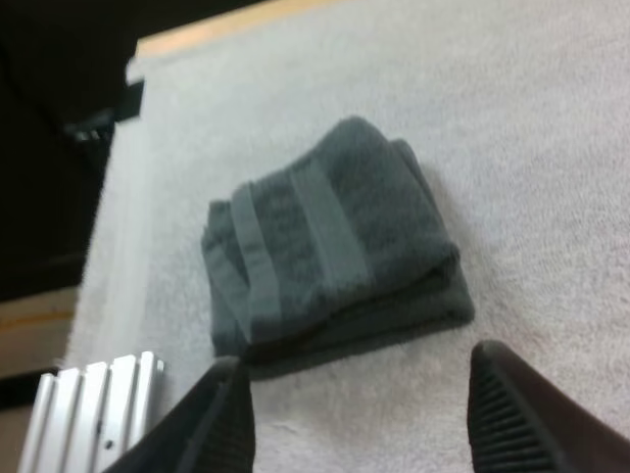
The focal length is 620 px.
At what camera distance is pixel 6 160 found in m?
1.106

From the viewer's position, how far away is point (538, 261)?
15.95 inches

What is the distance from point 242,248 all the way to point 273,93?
0.258 m

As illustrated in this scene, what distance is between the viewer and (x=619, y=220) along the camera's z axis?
414mm

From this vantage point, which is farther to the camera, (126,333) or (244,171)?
(244,171)

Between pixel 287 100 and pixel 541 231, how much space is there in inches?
11.61

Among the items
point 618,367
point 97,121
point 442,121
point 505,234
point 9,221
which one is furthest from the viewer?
point 9,221

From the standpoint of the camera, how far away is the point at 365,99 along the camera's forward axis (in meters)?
0.587

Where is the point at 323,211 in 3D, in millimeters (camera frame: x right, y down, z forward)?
(6, -17, 423)

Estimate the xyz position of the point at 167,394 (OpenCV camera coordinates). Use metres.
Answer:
(-0.093, 0.100, 0.395)

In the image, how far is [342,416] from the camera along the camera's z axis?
35.7cm

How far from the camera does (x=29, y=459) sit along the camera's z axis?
375mm

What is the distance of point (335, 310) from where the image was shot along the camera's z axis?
36.4 centimetres

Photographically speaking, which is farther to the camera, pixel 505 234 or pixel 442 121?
pixel 442 121

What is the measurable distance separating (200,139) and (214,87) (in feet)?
0.292

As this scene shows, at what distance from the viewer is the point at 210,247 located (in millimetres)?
440

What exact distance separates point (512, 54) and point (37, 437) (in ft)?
1.612

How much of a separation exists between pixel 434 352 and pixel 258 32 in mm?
468

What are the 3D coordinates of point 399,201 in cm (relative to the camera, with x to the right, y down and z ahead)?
(5.5, -2.2, 40.2)

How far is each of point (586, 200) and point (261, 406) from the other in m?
0.261

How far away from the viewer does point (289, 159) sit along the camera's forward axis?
0.547m

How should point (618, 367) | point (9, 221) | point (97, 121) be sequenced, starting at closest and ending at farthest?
1. point (618, 367)
2. point (97, 121)
3. point (9, 221)
